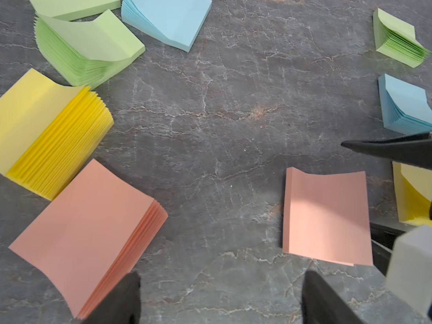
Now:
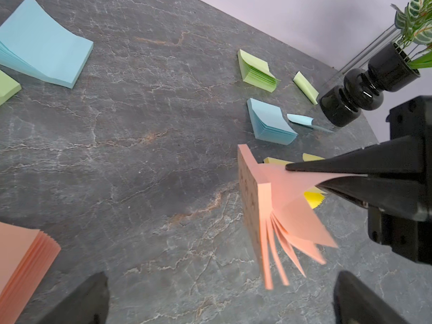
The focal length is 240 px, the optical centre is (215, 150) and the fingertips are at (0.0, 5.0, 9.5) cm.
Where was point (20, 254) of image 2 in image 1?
[139, 216]
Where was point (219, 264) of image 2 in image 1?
[321, 271]
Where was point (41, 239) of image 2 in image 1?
[155, 206]
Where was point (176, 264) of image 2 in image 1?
[273, 258]
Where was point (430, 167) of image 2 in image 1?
out of view
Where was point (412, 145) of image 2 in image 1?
out of view
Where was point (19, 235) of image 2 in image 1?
[138, 197]
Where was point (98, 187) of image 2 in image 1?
[204, 160]
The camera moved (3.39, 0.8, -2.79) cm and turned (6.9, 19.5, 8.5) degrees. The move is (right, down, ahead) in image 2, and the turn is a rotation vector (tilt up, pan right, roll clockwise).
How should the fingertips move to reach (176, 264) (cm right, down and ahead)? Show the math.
In image 1: (273, 258)
Lens distortion: small
Without the rotation = (273, 258) rotated by (-6.9, -19.5, -8.5) degrees = (209, 286)
Parallax in x = 209 - 176 = 33 px
Pixels from centre = 209 - 215 = -6 px
Depth = (focal length * move right - pixels from centre * move ahead) / parallax = (240 * 3.39 - (-6) * (-2.79)) / 33 = (813.6 - 16.74) / 33 = 796.86 / 33 = 24.1 cm
Right of the camera: about -4.0 cm
Down from the camera: about 10.8 cm
From the fingertips = (right, down, depth) - fingertips = (-4.0, 10.8, 24.1) - (0.0, 5.0, 9.5) = (-4.0, 5.8, 14.6) cm
Between the fingers? no
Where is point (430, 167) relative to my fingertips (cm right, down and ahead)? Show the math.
In image 1: out of view, so can't triangulate
Estimated depth: about 13.4 cm
Right of the camera = (x - centre x) * depth / focal length = (430 - 215) * 13.4 / 240 = 12.0 cm
Down from the camera = (y - centre y) * depth / focal length = (167 - 150) * 13.4 / 240 = 0.9 cm
From the fingertips = (right, down, depth) - fingertips = (12.0, 0.9, 13.4) - (0.0, 5.0, 9.5) = (12.0, -4.1, 3.9) cm
Between the fingers? no
